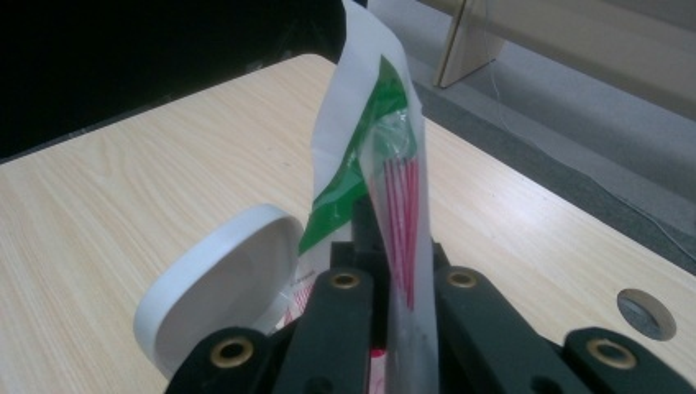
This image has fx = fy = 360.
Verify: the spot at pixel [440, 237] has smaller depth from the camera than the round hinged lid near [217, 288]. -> no
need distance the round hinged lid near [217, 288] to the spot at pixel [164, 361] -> 2.8 cm
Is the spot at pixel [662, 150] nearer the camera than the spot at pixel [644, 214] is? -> no
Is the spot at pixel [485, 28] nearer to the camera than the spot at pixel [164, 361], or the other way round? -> the spot at pixel [164, 361]
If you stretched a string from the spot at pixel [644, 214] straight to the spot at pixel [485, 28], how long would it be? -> 98.9 cm
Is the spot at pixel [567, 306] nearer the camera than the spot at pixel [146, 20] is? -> yes
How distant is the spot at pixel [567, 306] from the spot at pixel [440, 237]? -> 12.6 cm
